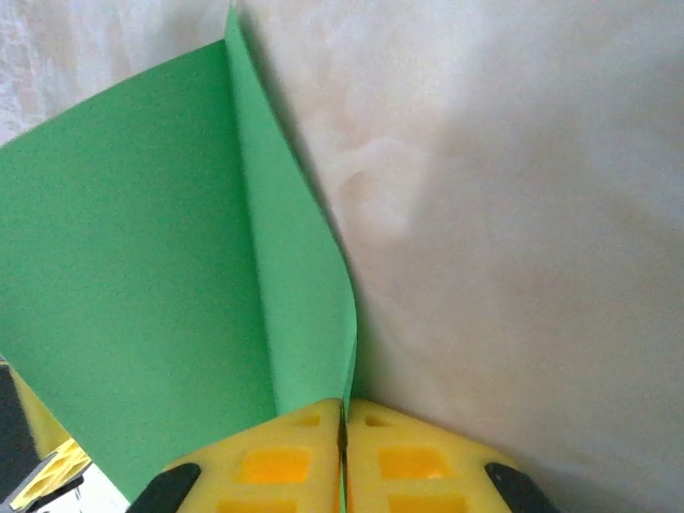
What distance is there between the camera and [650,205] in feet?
0.16

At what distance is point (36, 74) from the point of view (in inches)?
9.50

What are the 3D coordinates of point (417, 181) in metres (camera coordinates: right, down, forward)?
(0.012, -0.013, 0.070)

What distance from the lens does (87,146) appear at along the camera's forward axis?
0.289ft

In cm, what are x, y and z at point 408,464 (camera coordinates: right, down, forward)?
(1.1, 3.5, 7.2)

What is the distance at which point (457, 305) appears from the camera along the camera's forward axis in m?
0.07

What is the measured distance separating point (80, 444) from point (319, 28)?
0.12 meters

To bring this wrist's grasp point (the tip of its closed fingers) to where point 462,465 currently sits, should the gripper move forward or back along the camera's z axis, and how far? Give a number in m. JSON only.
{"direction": "back", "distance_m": 0.030}

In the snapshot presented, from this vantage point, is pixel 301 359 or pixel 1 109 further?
pixel 1 109

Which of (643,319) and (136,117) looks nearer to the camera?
(643,319)

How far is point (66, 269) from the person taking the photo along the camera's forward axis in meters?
0.09

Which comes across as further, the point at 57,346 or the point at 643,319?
the point at 57,346

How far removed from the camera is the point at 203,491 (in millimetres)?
57

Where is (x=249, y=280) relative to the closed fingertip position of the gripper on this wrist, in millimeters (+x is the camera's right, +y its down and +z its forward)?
(-24, -30, 13)

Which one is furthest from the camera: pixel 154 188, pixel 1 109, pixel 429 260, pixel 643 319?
pixel 1 109

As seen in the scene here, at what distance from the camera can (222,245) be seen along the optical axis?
102 mm

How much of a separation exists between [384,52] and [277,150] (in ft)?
0.10

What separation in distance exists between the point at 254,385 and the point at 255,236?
0.04 metres

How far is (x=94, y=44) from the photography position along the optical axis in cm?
16.3

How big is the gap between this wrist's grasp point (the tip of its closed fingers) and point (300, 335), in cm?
2.1

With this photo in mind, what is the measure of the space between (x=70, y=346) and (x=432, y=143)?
9.4 cm

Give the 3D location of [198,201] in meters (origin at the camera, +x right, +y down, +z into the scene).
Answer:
(-0.033, -0.014, 0.097)

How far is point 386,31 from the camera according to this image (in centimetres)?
6.8

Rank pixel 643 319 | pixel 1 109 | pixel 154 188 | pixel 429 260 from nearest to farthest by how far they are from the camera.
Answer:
pixel 643 319
pixel 429 260
pixel 154 188
pixel 1 109

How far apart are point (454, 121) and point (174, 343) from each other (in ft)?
0.27

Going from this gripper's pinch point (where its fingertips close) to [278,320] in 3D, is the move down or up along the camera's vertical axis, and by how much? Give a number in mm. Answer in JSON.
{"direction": "up", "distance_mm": 21}

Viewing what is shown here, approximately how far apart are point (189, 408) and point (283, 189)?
6.2cm
